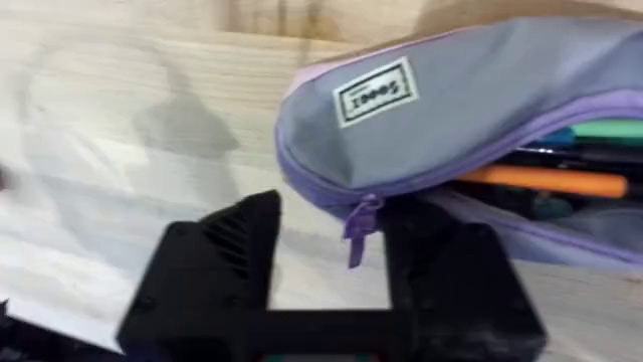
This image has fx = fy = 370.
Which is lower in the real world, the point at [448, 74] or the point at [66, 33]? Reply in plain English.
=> Of the point at [448, 74] and the point at [66, 33], the point at [66, 33] is lower.
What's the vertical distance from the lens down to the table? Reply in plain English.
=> The lens's height over the table is 21.8 centimeters.
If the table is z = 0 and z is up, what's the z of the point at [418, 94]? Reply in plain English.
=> Relative to the table, the height of the point at [418, 94] is 5.9 centimeters.
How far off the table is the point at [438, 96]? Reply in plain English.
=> The point at [438, 96] is 6.2 centimeters above the table.
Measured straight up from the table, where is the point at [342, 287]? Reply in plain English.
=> The point at [342, 287] is 0.0 centimeters above the table.
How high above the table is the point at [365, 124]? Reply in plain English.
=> Relative to the table, the height of the point at [365, 124] is 6.4 centimeters.
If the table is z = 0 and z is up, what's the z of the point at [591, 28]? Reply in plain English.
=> Relative to the table, the height of the point at [591, 28] is 5.1 centimeters.
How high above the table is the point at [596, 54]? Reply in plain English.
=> Measured up from the table, the point at [596, 54] is at 5.7 centimeters.
